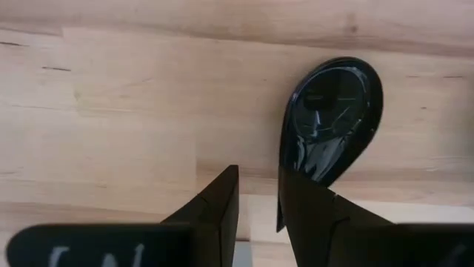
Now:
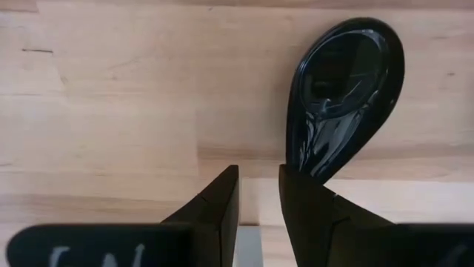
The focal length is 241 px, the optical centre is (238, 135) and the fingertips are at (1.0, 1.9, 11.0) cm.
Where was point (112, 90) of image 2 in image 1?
[121, 106]
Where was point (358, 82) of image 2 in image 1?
[343, 111]
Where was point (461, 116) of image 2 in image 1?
[434, 145]
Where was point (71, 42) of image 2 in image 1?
[88, 63]
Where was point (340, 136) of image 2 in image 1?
[327, 159]
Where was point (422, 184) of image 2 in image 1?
[402, 206]
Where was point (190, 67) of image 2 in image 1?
[194, 91]
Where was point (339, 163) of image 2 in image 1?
[328, 181]
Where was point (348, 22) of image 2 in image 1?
[336, 60]
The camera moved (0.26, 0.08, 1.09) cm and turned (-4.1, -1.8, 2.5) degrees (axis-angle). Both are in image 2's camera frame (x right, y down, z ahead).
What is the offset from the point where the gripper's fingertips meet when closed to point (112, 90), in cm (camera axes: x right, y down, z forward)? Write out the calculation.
In image 1: (121, 106)
Lens distortion: small
Without the rotation = (121, 106) rotated by (4.1, 1.8, -2.5) degrees = (128, 94)
Shift in x = 128 − 112 = 16 px
Pixels from centre = 128 − 238 = -110 px
Depth = (focal length × move right − pixels from centre × move ahead) / shift = (241 × 0.26 − (-110) × 1.09) / 16 = (62.66 − (-119.9)) / 16 = 182.56 / 16 = 11.4 cm
Right of the camera = (x − centre x) × depth / focal length = (112 − 238) × 11.4 / 241 = -6.0 cm
Down from the camera = (y − centre y) × depth / focal length = (90 − 135) × 11.4 / 241 = -2.1 cm
Offset = (right, down, depth) − fingertips = (-6.0, -2.1, 11.4) − (1.0, 1.9, 11.0) = (-7.0, -4.0, 0.4) cm
Between the fingers? no
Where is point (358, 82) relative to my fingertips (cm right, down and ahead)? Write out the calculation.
In image 1: (343, 111)
Lens distortion: small
Without the rotation = (343, 111) rotated by (4.1, 1.8, -2.5) degrees = (352, 88)
Shift in x = 352 − 358 = -6 px, too small to triangulate
Depth ≈ 10.4 cm
Right of the camera = (x − centre x) × depth / focal length = (358 − 238) × 10.4 / 241 = 5.2 cm
Down from the camera = (y − centre y) × depth / focal length = (82 − 135) × 10.4 / 241 = -2.3 cm
Offset = (right, down, depth) − fingertips = (5.2, -2.3, 10.4) − (1.0, 1.9, 11.0) = (4.2, -4.2, -0.6) cm
Between the fingers? no
